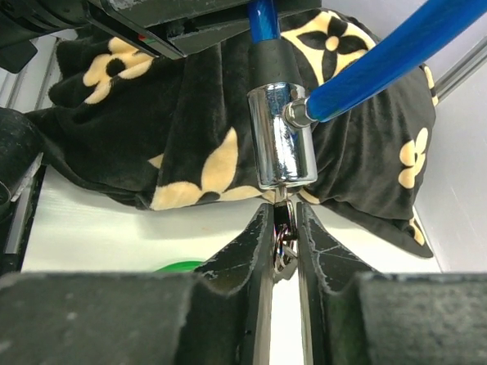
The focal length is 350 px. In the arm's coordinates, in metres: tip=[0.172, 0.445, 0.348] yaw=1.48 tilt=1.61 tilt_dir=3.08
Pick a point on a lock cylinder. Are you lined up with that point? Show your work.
Lock cylinder: pixel (281, 136)
Where the gripper would land, going straight down: (285, 209)
Offset right in the picture ≈ -0.016 m
Offset up in the picture ≈ 0.013 m
Picture right, in the arm's axes = (cos(yaw), sin(yaw)) = (cos(1.48), sin(1.48)) = (0.091, 0.996)
Picture up, in the arm's axes = (-sin(yaw), cos(yaw)) = (-0.996, 0.091)
Move = offset right × picture right + offset up × picture up = -0.016 × (0.091, 0.996) + 0.013 × (-0.996, 0.091) = (-0.014, -0.015) m
Target = tip + move = (0.172, 0.445) + (-0.014, -0.015) = (0.158, 0.430) m
Distance to move = √((-0.014)² + (-0.015)²) = 0.021 m
Lined up (within 0.02 m)? 0.021 ≥ 0.02, so no
